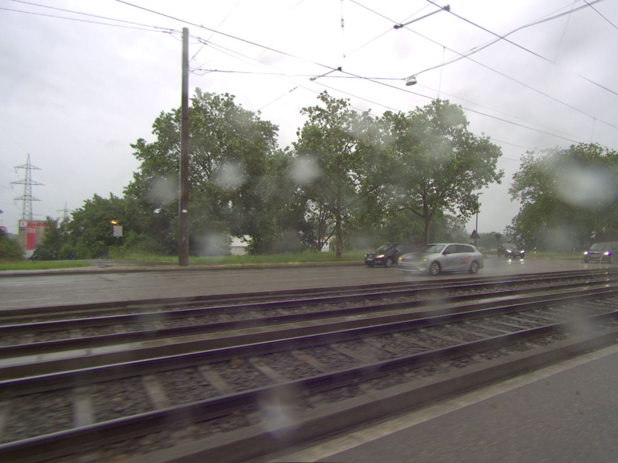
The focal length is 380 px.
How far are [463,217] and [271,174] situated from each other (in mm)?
20320

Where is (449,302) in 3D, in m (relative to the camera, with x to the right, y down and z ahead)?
(3.34, 1.63, 9.09)

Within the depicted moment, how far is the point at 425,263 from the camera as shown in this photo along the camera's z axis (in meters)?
17.6

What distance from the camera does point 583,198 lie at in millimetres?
47616

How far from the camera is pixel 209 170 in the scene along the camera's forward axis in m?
37.0

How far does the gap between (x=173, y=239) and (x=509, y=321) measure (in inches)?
1321

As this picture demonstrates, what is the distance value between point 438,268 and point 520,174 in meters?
45.1

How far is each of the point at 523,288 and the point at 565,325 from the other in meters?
5.28

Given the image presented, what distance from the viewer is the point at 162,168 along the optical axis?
118 ft

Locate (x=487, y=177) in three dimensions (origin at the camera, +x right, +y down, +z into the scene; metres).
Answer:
(17.19, -5.02, 36.85)

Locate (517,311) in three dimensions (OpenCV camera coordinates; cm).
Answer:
(480, 177, 880)

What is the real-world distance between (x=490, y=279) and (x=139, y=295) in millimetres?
12593

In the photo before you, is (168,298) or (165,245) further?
(165,245)

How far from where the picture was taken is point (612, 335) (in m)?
5.80

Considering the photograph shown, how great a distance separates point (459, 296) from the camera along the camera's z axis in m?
10.3

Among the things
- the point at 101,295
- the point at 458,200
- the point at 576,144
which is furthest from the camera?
the point at 576,144

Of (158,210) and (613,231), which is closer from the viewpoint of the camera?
(158,210)

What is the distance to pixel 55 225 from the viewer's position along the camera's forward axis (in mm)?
49023

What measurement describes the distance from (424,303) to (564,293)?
537 cm

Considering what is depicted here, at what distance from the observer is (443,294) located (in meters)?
11.4

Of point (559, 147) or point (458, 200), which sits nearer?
point (458, 200)

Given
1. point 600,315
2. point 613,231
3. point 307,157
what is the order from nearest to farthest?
point 600,315
point 307,157
point 613,231

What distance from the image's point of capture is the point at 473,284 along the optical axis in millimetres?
13092
